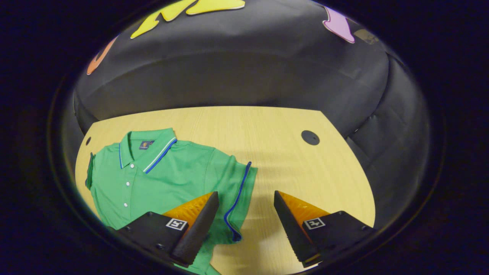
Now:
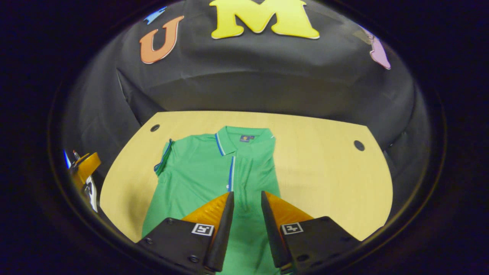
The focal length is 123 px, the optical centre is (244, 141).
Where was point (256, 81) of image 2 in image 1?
[161, 71]
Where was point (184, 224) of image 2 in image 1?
on the gripper
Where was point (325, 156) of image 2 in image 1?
[250, 160]
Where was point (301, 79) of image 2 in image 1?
[215, 57]
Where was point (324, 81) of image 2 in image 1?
[249, 55]
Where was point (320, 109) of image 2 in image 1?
[249, 94]
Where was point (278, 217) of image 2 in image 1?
on the gripper
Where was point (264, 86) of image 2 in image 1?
[169, 76]
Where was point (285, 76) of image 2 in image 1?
[193, 57]
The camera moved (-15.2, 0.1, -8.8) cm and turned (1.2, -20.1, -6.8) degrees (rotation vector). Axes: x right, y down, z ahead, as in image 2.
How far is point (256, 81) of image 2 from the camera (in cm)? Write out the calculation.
Match in image 1: (161, 71)
Lens distortion: too large to triangulate
Estimated depth ≈ 37.6 cm
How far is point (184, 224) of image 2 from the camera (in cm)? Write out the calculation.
Match in image 1: it moves with the camera, so can't triangulate
Estimated depth ≈ 6.2 cm
